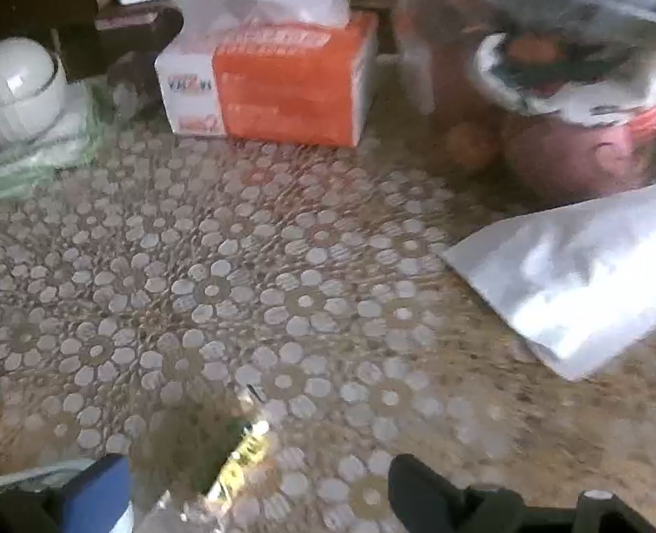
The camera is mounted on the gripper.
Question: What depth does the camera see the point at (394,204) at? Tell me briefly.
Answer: From the viewpoint of this photo, the point at (394,204) is 0.31 meters away.

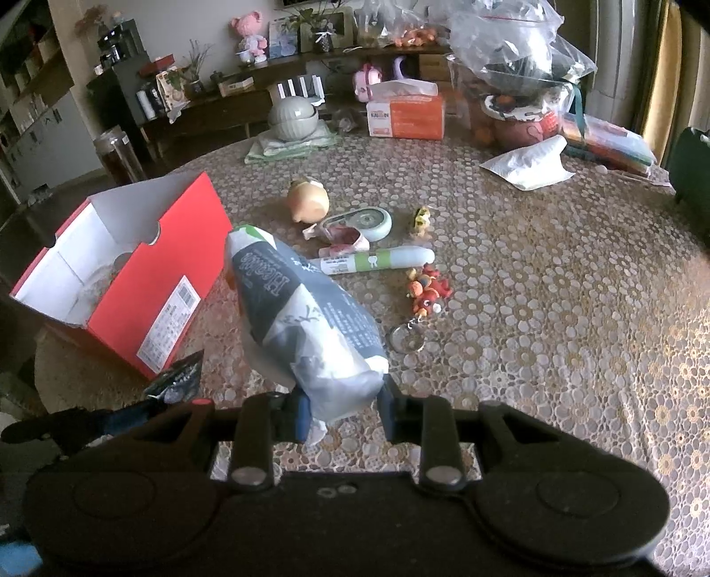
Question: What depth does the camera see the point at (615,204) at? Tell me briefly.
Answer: From the viewpoint of this photo, the point at (615,204) is 0.36 meters away.

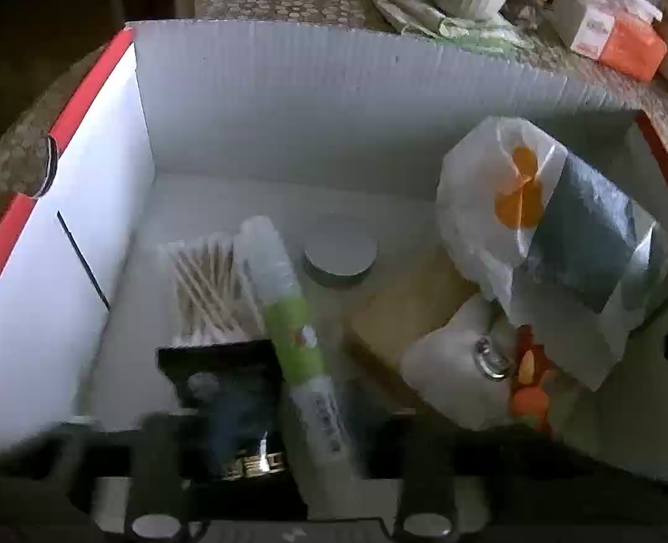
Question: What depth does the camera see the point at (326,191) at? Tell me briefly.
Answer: From the viewpoint of this photo, the point at (326,191) is 0.28 meters away.

